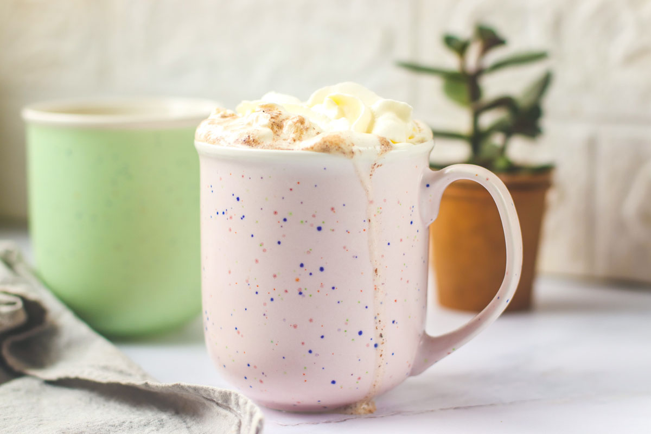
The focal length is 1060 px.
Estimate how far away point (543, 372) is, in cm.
45.9
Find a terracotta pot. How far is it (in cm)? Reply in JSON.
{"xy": [484, 242], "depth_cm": 52.8}
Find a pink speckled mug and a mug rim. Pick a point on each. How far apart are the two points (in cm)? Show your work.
Pink speckled mug: at (328, 271), depth ~ 38.6 cm
Mug rim: at (300, 154), depth ~ 37.8 cm
Offset in the image plane ~ 4.3 cm
Depth offset = 38.6 - 37.8 = 0.8 cm
Distance = sqrt(offset in the image plane**2 + depth offset**2) = sqrt(4.3**2 + 0.8**2) = 4.4 cm
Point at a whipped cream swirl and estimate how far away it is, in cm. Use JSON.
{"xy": [316, 121], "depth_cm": 40.2}
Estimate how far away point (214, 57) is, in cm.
66.1
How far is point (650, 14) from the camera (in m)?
0.537
